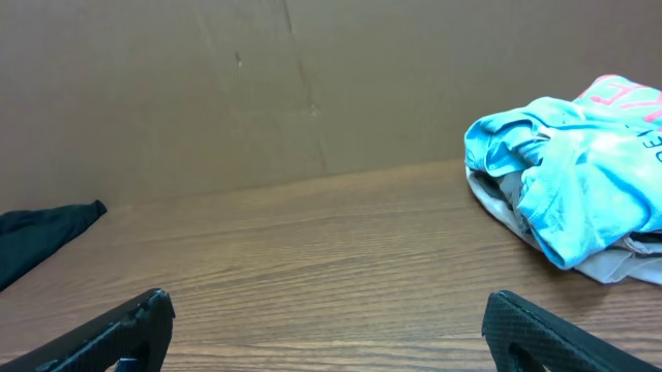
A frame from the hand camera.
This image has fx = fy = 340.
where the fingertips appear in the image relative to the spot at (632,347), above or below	Above.
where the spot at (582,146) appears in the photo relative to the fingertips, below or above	Above.
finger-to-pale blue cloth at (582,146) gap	31 centimetres.
